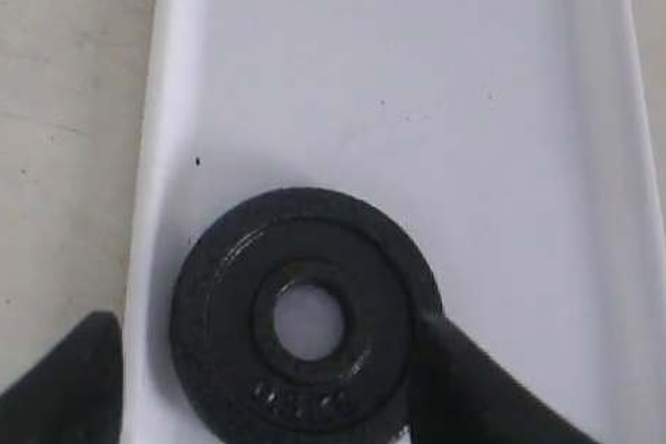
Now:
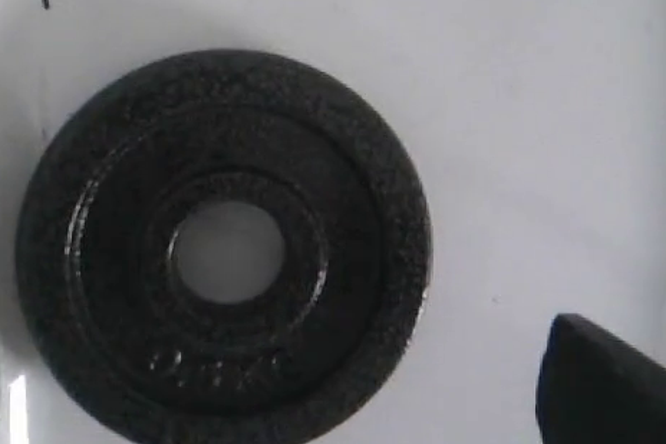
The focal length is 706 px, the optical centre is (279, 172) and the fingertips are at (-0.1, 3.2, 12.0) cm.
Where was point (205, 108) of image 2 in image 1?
[298, 219]
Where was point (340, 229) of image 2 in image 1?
[382, 304]
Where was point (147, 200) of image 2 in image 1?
[257, 276]
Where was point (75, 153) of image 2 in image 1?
[217, 242]
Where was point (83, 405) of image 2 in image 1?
[209, 418]
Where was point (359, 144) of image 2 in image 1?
[393, 246]
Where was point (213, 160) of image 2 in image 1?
[300, 252]
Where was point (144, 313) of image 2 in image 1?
[252, 355]
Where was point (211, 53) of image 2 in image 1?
[301, 189]
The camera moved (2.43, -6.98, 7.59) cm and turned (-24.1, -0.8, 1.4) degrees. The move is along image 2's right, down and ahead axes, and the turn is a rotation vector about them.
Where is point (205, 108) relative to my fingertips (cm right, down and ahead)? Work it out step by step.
Same point in image 1: (298, 219)
Lens distortion: small
With the camera's turn undone = (298, 219) rotated by (24.1, 0.8, -1.4) degrees = (307, -90)
Disparity in y = -90 - 108 = -198 px
Pixels from centre = -90 - 172 = -262 px
Depth = (focal length * move down - pixels from centre * move ahead) / disparity = (706 * (-6.98) - (-262) * 7.59) / (-198) = (-4927.88 - (-1988.58)) / (-198) = -2939.3 / (-198) = 14.8 cm
Right of the camera = (x - centre x) * depth / focal length = (205 - 279) * 14.8 / 706 = -1.6 cm
Down from the camera = (y - centre y) * depth / focal length = (108 - 172) * 14.8 / 706 = -1.3 cm
Offset = (right, down, depth) - fingertips = (-1.6, -1.3, 14.8) - (-0.1, 3.2, 12.0) = (-1.5, -4.5, 2.8) cm
Is that point where the fingertips would close? no
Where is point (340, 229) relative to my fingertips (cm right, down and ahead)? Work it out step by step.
Same point in image 1: (382, 304)
Lens distortion: small
With the camera's turn undone = (382, 304) rotated by (24.1, 0.8, -1.4) degrees = (393, 0)
Disparity in y = 0 - 229 = -229 px
Pixels from centre = 0 - 172 = -172 px
Depth = (focal length * move down - pixels from centre * move ahead) / disparity = (706 * (-6.98) - (-172) * 7.59) / (-229) = (-4927.88 - (-1305.48)) / (-229) = -3622.4 / (-229) = 15.8 cm
Right of the camera = (x - centre x) * depth / focal length = (340 - 279) * 15.8 / 706 = 1.4 cm
Down from the camera = (y - centre y) * depth / focal length = (229 - 172) * 15.8 / 706 = 1.3 cm
Offset = (right, down, depth) - fingertips = (1.4, 1.3, 15.8) - (-0.1, 3.2, 12.0) = (1.5, -1.9, 3.8) cm
Is that point where the fingertips would close? no
